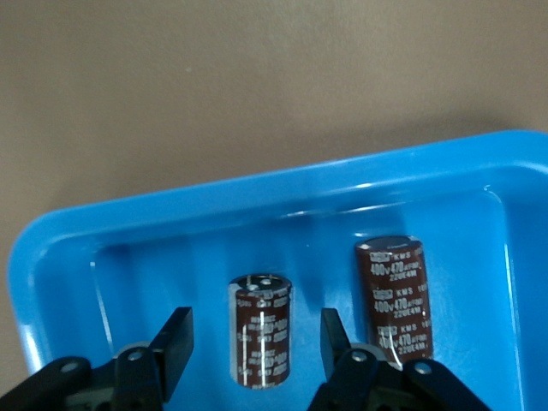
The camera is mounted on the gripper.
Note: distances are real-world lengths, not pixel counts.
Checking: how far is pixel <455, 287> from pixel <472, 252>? 0.019 metres
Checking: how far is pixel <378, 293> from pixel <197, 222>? 0.085 metres
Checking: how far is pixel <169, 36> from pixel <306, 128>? 0.083 metres
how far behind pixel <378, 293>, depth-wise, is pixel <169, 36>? 0.027 metres
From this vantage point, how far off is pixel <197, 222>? 0.152 metres
